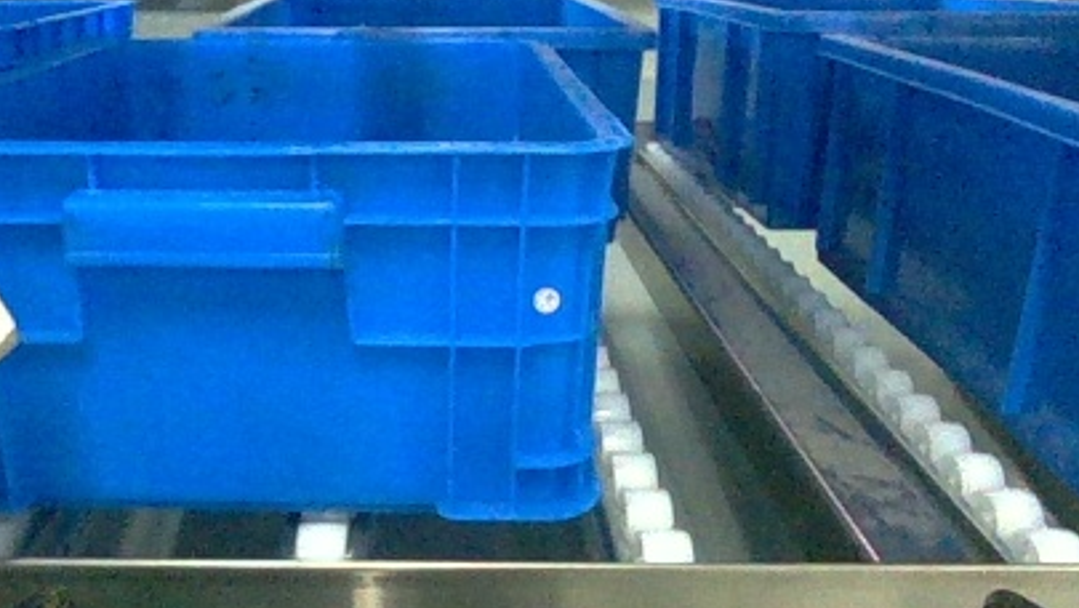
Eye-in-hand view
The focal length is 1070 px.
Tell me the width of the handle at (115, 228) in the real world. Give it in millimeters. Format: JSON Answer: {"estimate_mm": 27}
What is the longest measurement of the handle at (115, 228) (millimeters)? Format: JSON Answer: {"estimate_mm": 102}
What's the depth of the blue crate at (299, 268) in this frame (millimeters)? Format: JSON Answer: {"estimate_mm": 394}
